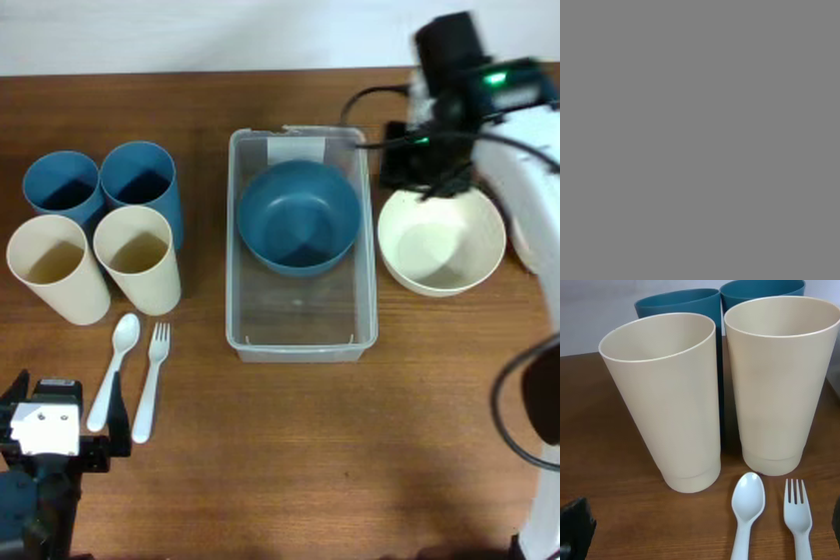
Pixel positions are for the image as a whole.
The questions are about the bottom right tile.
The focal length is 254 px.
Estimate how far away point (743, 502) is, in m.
0.254
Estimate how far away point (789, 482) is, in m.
0.274
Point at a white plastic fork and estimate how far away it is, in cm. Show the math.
Location: (798, 514)
Opposite edges: (784, 519), (812, 519)
Apparent span = 812 - 784 = 28 px
Physical span ≈ 2.6 cm
Distance from the camera = focal length × physical span / apparent span = 254 × 2.6 / 28 = 23.6 cm
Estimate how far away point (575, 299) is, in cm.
53.9
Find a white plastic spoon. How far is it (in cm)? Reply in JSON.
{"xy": [746, 506], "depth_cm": 25.1}
